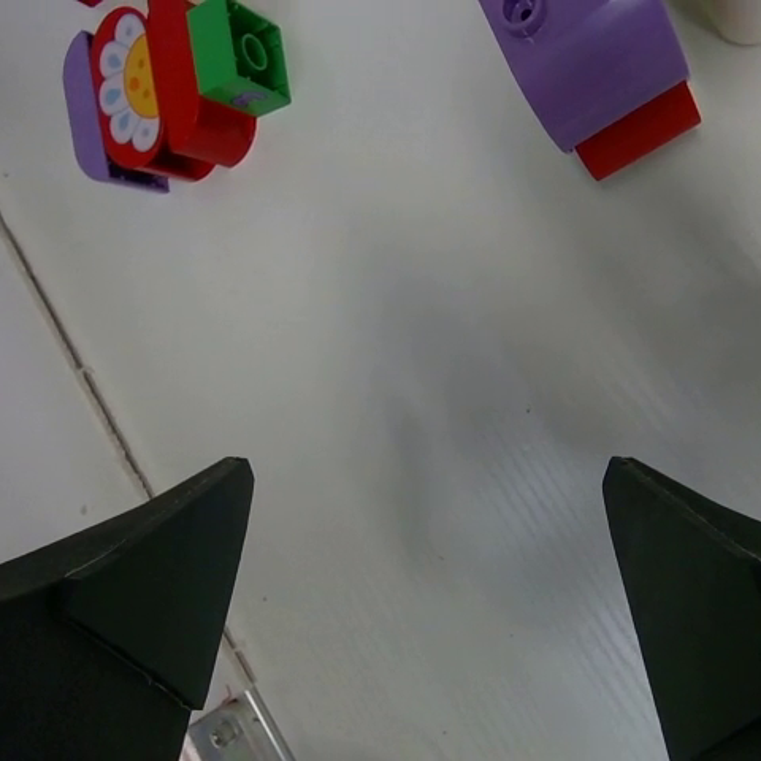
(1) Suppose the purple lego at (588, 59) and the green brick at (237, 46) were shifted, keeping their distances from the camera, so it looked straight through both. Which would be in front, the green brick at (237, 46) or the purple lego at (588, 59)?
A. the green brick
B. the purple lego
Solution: B.
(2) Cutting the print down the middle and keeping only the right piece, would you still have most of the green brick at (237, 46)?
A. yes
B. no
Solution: B.
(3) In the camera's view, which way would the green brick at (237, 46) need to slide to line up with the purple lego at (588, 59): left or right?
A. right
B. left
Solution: A.
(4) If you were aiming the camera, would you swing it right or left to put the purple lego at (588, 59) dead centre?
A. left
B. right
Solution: B.
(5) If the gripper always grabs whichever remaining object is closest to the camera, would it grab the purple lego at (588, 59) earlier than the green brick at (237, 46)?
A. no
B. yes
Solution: B.
